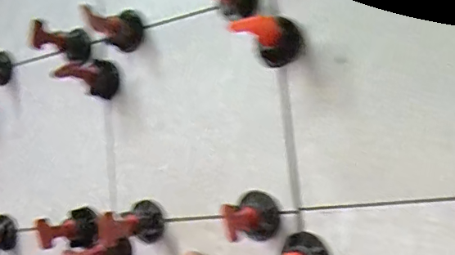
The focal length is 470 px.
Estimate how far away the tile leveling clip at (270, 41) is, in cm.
29.5
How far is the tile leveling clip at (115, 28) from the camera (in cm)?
35.1
